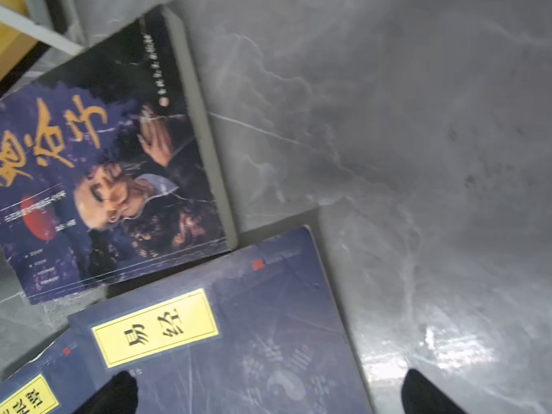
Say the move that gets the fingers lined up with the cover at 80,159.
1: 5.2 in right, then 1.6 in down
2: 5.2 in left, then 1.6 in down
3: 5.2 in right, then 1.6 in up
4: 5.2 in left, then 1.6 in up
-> 4
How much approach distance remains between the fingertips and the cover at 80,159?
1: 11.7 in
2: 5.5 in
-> 2
